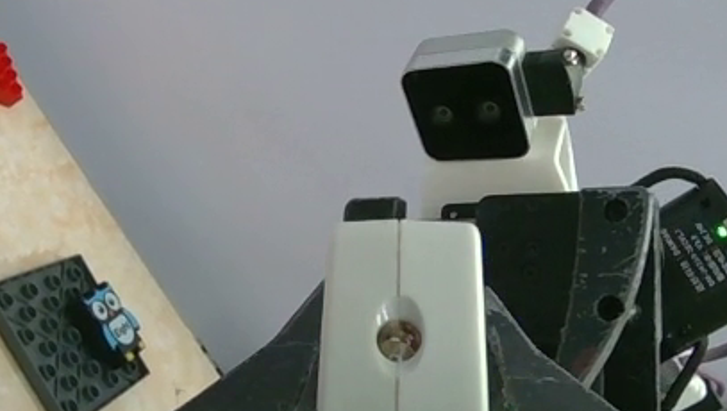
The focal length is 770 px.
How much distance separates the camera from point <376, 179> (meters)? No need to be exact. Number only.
0.84
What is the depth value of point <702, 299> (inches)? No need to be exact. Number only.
12
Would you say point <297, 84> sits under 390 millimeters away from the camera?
No
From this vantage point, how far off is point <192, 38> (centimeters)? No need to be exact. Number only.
84
